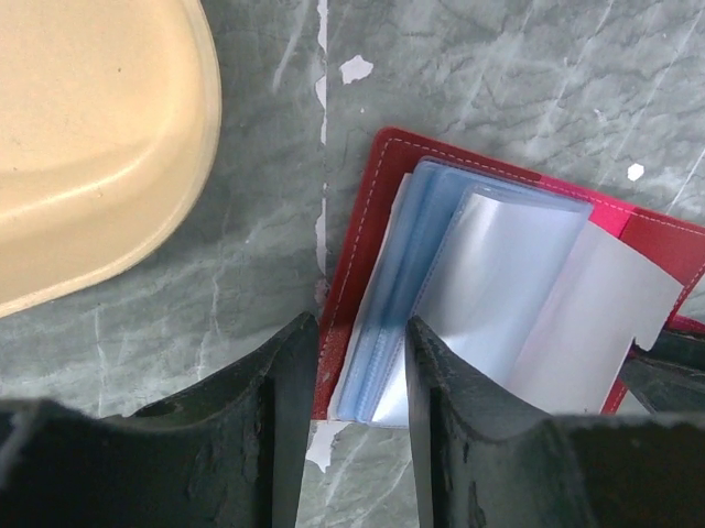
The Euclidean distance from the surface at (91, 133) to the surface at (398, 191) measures 8.2 cm.
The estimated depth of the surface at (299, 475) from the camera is 11.9 cm.
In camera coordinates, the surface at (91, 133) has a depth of 11.6 cm.
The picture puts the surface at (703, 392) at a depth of 16.4 cm.
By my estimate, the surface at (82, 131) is 11.5 cm from the camera.
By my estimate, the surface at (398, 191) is 14.6 cm from the camera.
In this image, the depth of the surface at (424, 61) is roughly 13.3 cm.
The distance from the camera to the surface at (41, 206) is 11.9 cm.
